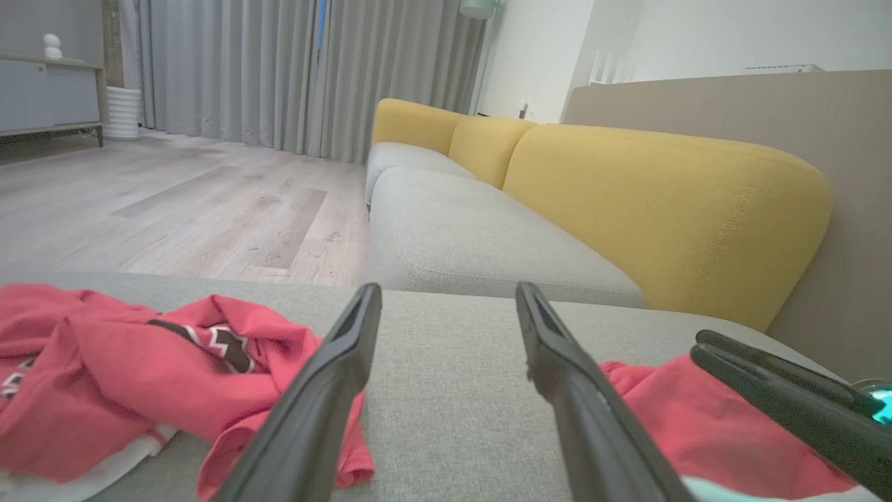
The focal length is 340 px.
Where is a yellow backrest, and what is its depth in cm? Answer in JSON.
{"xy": [701, 210], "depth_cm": 68.7}
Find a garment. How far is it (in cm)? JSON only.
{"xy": [106, 375], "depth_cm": 14.6}
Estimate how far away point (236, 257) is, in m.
1.152
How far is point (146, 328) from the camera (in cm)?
17.3
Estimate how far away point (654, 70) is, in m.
1.550
